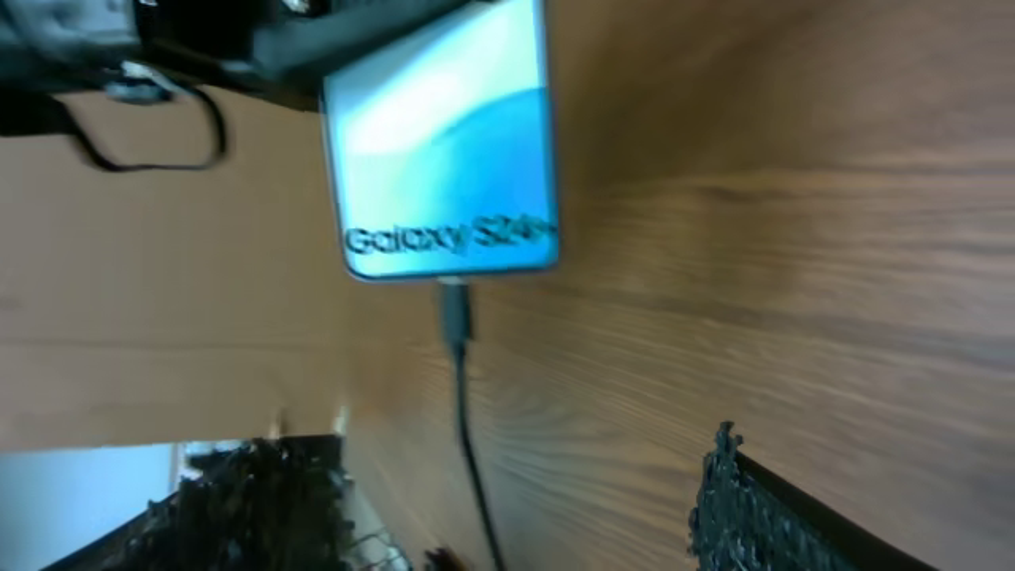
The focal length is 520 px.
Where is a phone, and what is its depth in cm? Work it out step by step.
Location: (438, 132)
Edges: (329, 149), (551, 132)
Size in the image = sqrt((551 - 329)^2 + (149 - 132)^2) = 223 px
True size ≈ 7.2 cm
Depth = focal length * true size / size in the image = 520 * 7.2 / 223 = 16.8 cm
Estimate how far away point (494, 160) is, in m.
0.162
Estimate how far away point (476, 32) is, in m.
0.154
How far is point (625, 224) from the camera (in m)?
0.348
